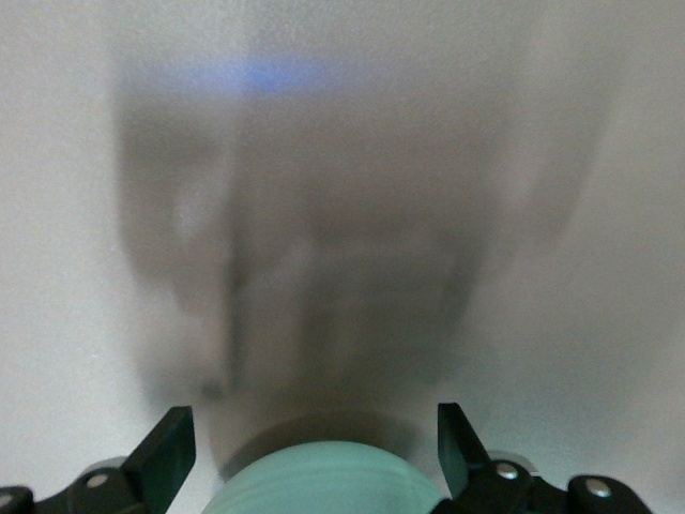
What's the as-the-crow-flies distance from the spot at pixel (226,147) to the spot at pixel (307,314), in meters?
Measured point to point, the spot at pixel (226,147) and the spot at pixel (307,314) are 0.068 meters apart.
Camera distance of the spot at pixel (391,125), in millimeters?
The camera is separated from the spot at pixel (391,125) by 128 millimeters.
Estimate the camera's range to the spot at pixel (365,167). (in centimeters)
The depth of the spot at pixel (365,167) is 13.4 centimeters.
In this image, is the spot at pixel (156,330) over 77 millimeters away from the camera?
yes
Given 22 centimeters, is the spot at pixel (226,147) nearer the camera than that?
yes
